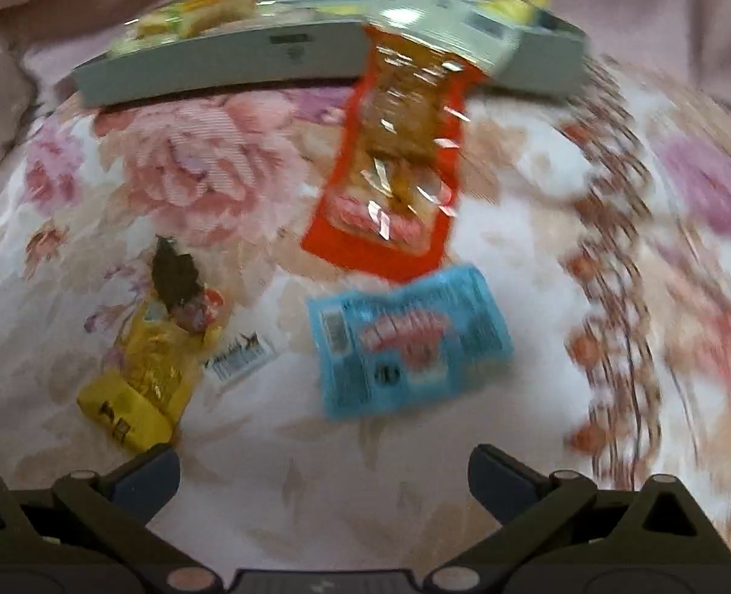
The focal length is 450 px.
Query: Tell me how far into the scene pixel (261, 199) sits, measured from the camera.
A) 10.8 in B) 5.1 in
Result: A
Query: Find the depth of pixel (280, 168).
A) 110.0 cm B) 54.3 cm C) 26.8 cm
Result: C
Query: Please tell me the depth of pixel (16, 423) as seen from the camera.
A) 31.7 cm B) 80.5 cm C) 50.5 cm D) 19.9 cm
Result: D
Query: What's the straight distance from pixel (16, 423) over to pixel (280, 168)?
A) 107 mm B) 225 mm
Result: B
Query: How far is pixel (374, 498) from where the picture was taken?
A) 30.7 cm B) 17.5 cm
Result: B
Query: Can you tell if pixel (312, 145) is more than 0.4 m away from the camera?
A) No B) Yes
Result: A
